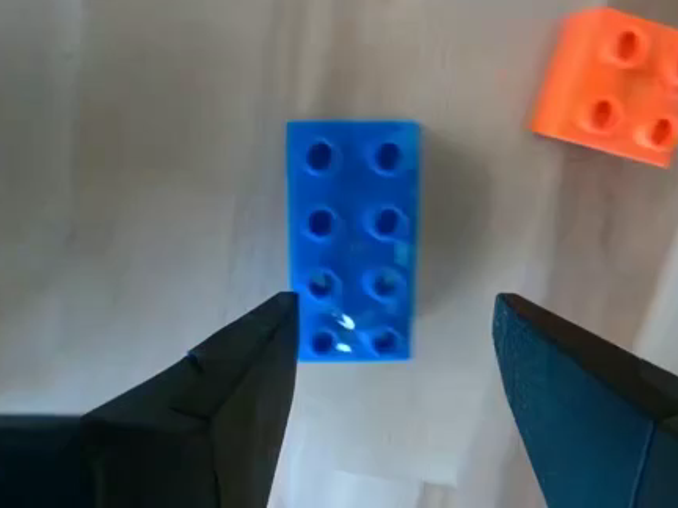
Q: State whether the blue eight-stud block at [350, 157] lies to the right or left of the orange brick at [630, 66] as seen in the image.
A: left
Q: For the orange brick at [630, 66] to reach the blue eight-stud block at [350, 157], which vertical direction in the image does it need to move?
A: down
